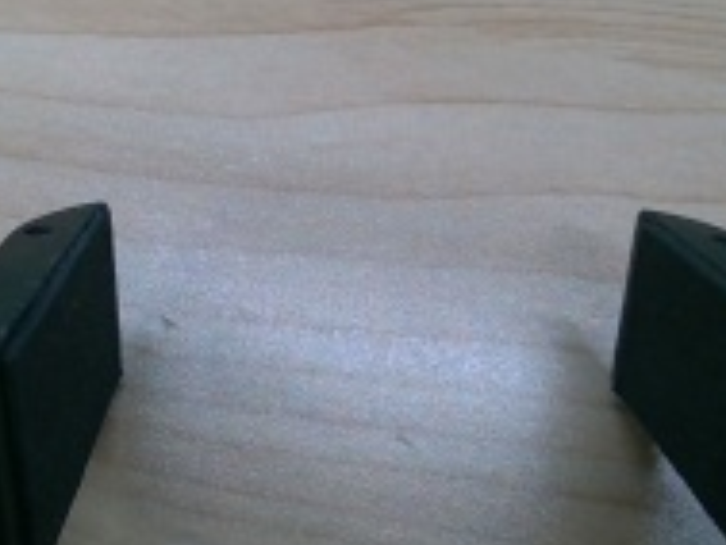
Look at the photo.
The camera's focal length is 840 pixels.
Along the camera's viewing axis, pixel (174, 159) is 4.7 inches out.
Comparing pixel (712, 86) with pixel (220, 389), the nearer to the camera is pixel (220, 389).
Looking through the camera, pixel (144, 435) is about 4.0 inches away.
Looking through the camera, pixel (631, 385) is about 4.1 inches away.
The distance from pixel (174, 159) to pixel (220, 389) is 1.4 inches.
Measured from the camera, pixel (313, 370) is 4.2 inches away.
